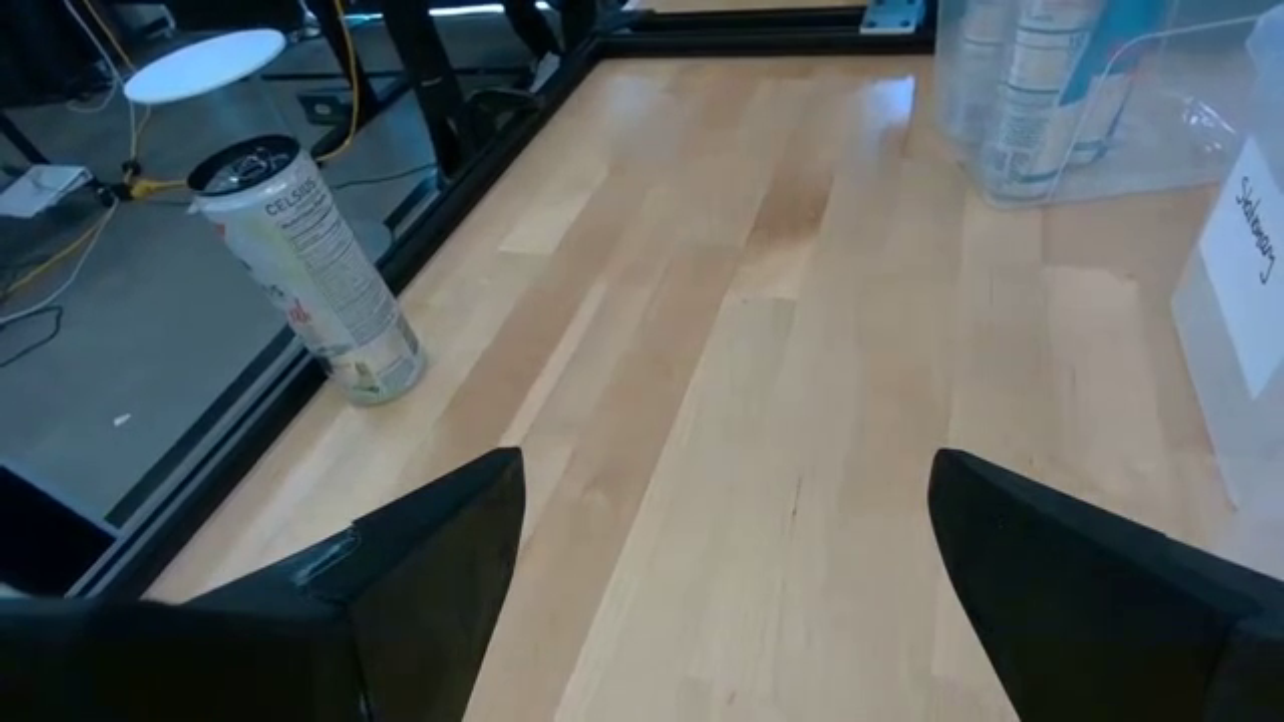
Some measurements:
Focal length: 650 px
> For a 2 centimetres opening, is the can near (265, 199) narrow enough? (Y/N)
N.
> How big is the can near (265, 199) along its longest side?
16.1 centimetres.
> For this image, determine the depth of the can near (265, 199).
30.1 centimetres.
